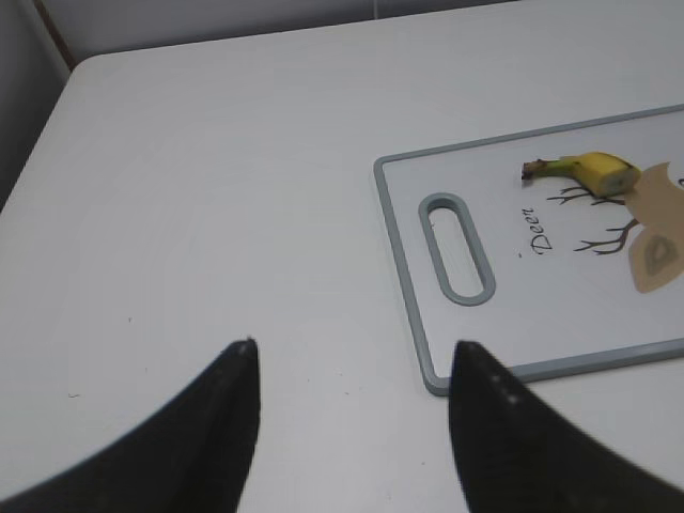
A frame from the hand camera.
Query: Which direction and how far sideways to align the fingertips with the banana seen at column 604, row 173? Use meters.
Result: right 0.194 m
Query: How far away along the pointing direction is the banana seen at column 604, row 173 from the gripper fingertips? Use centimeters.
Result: 29.6 cm
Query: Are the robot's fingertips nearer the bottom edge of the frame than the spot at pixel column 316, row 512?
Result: no
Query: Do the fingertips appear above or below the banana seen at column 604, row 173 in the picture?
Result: below
